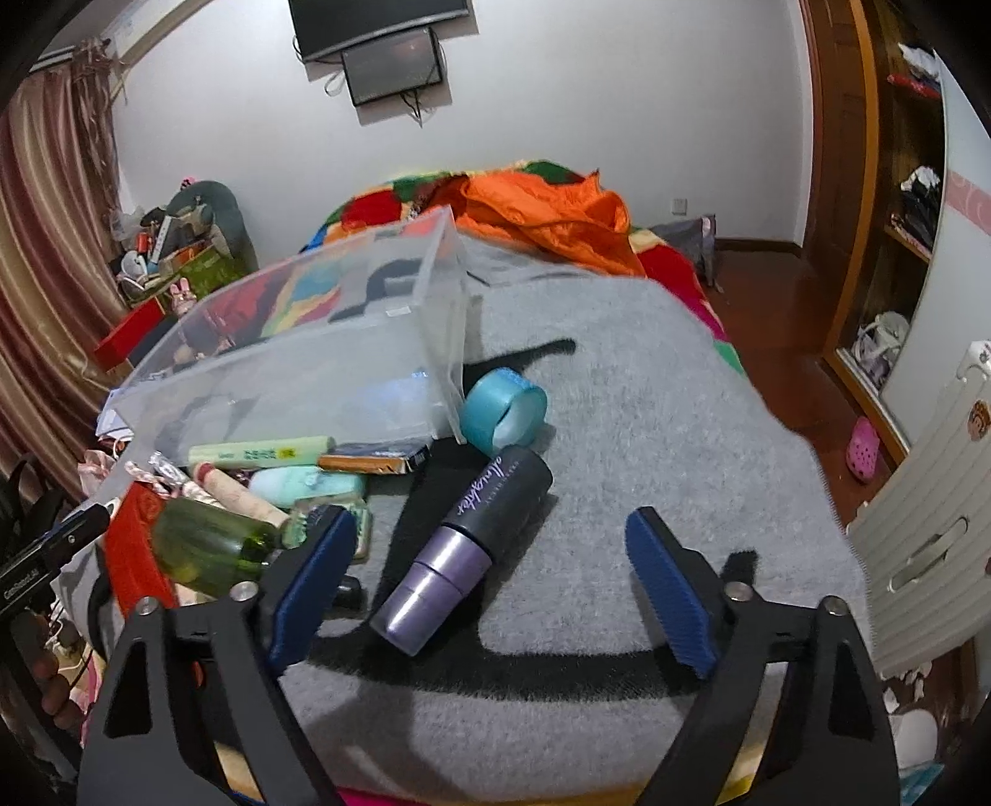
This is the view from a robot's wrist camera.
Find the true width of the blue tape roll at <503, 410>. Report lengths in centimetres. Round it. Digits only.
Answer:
4
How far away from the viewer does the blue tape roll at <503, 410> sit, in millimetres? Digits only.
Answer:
161
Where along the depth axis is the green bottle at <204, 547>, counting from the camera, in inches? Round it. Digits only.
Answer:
4
